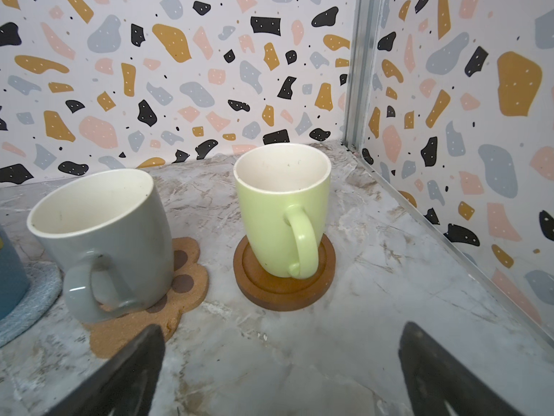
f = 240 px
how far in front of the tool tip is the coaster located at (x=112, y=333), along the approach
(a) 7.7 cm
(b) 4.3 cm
(a) 7.7 cm
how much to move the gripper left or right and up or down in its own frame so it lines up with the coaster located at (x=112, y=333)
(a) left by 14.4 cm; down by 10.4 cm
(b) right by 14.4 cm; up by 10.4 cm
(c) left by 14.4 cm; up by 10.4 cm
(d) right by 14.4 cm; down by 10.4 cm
(a) left by 14.4 cm; down by 10.4 cm
